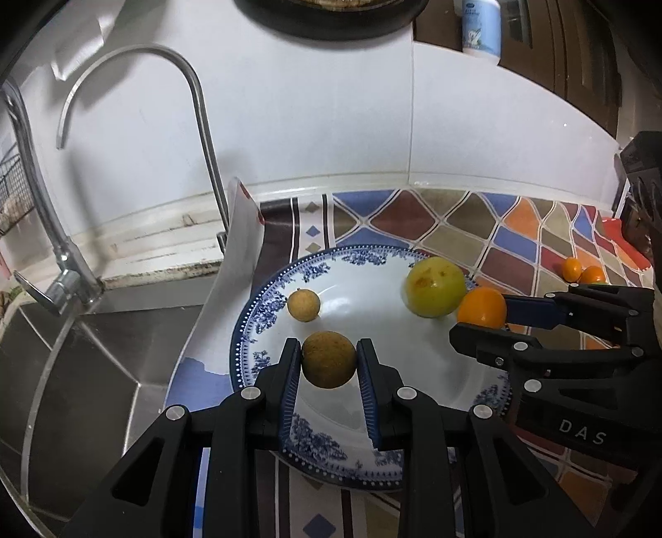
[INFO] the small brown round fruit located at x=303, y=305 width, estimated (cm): 2.7
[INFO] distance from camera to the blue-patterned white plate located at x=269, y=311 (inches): 8.1
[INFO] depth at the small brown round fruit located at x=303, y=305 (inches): 7.6
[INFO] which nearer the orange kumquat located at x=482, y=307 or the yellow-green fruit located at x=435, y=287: orange kumquat
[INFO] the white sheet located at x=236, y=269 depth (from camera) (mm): 217
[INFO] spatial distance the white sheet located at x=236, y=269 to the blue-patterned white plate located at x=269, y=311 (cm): 5.0
